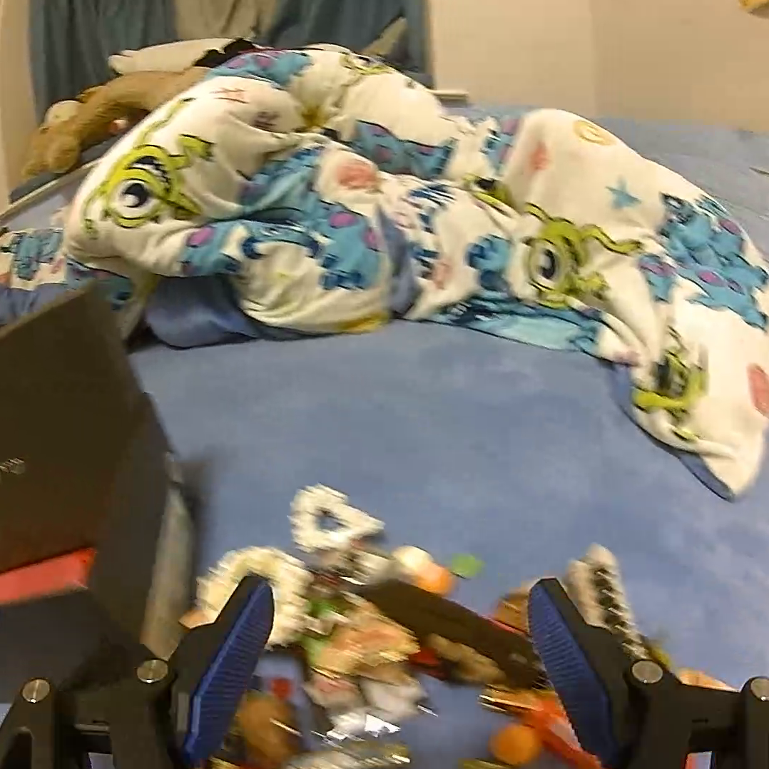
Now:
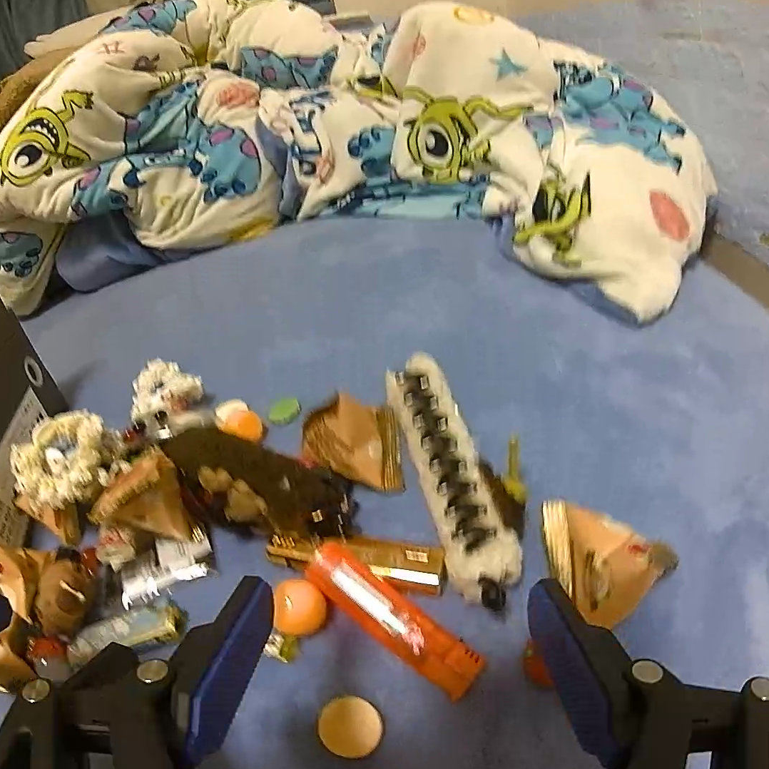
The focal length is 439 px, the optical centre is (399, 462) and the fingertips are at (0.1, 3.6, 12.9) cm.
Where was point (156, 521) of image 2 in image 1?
[376, 671]
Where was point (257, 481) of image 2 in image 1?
[493, 654]
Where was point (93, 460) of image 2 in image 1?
[302, 607]
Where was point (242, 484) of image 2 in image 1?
[485, 658]
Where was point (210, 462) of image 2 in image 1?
[442, 631]
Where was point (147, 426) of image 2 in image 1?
[341, 569]
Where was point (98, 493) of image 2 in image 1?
[304, 637]
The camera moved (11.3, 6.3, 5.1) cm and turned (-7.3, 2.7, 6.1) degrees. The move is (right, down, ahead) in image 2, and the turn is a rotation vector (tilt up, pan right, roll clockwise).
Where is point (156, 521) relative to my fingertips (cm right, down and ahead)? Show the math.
Same point in image 1: (376, 671)
Lens distortion: too large to triangulate
Depth ≈ 19.6 cm
Right of the camera ≈ -12.3 cm
Down from the camera ≈ 3.0 cm
From the fingertips = (right, down, depth) - fingertips = (-12.3, 3.0, 19.6) - (0.1, 3.6, 12.9) = (-12.4, -0.6, 6.7) cm
Would the fingertips close on that exact spot? no
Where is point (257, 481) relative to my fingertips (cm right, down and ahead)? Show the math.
Same point in image 1: (493, 654)
Lens distortion: too large to triangulate
Depth ≈ 18.3 cm
Right of the camera ≈ -6.1 cm
Down from the camera ≈ 0.9 cm
From the fingertips = (right, down, depth) - fingertips = (-6.1, 0.9, 18.3) - (0.1, 3.6, 12.9) = (-6.2, -2.7, 5.4) cm
Would the fingertips close on that exact spot? no
